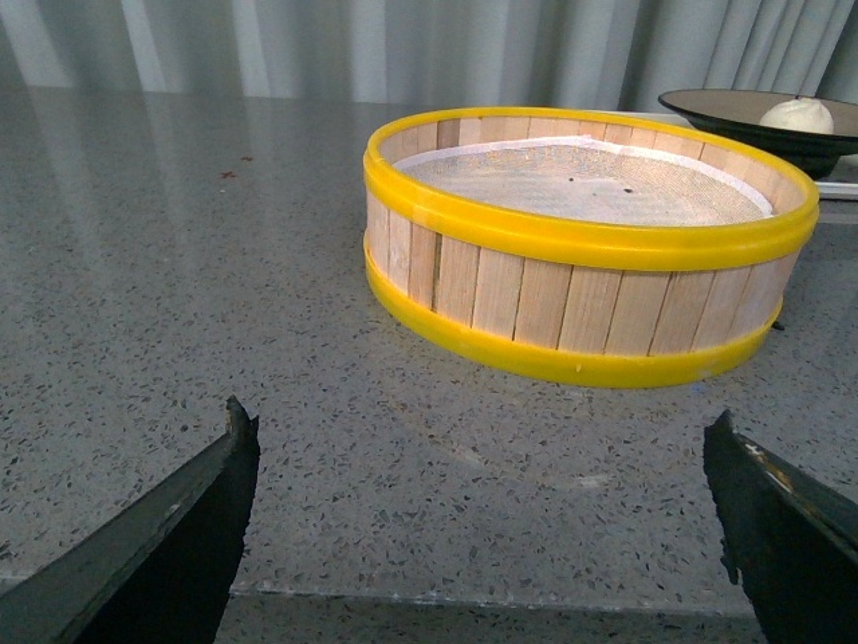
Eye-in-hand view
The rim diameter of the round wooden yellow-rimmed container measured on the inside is 21.4 cm.
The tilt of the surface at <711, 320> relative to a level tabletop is 89°.
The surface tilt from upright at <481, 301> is 1°.
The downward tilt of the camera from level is 32°.
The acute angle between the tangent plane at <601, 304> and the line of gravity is 1°.
